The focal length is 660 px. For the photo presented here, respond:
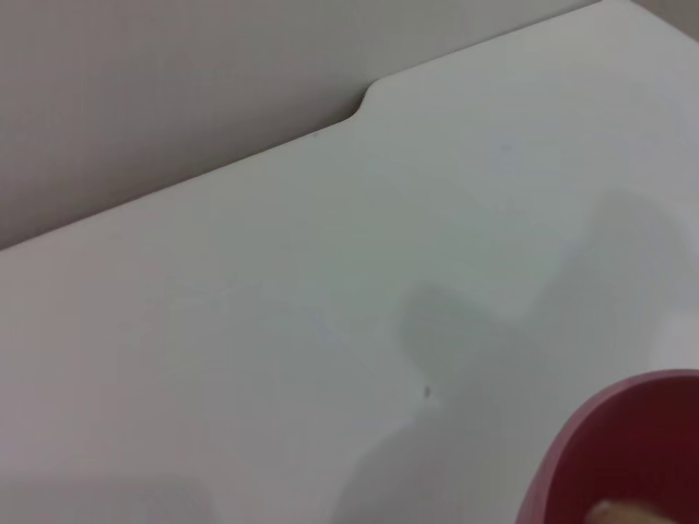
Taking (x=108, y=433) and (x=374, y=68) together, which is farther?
(x=374, y=68)

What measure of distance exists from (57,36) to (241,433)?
0.654 feet

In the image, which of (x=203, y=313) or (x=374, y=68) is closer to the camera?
(x=203, y=313)

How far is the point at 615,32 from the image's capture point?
25.16 inches

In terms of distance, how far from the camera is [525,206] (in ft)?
1.430

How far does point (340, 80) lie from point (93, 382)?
268 millimetres

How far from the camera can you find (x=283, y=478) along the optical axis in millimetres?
286

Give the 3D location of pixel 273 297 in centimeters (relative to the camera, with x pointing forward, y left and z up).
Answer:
(34.2, 3.5, -1.7)

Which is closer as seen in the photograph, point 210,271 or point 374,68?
point 210,271

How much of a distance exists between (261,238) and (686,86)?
0.440 meters

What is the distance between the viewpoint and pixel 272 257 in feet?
1.179

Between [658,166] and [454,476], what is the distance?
12.53 inches

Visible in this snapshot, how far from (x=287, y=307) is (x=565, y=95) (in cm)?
33.7

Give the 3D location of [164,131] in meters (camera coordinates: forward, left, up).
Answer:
(0.386, 0.103, 0.077)

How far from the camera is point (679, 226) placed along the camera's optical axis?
45.6 cm

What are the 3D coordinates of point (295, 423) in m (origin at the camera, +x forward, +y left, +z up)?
(0.304, 0.021, -0.072)

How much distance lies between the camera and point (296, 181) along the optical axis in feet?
1.325

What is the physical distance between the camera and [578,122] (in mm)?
519

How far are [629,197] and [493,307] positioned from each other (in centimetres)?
16.4

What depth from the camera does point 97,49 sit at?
0.323 metres

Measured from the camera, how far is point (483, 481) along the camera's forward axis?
0.303m
